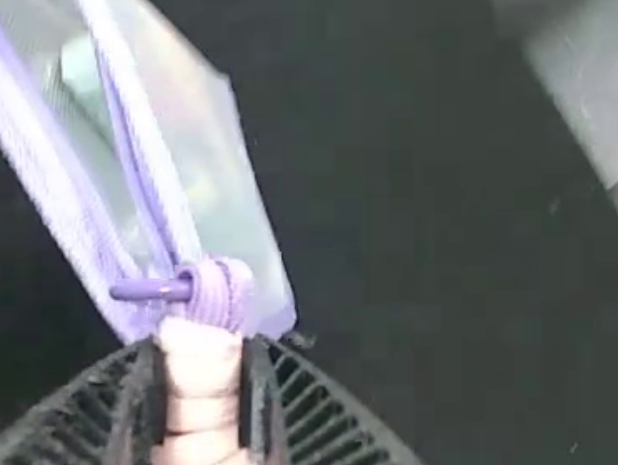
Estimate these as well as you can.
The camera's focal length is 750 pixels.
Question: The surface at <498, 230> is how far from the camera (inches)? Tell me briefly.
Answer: Roughly 14.4 inches from the viewpoint.

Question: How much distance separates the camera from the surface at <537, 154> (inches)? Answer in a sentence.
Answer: The depth is 15.1 inches.

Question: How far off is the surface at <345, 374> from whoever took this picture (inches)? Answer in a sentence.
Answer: The depth is 12.6 inches.

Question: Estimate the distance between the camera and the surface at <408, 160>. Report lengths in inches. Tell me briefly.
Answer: Around 14.0 inches.

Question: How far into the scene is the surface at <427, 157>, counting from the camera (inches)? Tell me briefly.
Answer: About 14.2 inches.

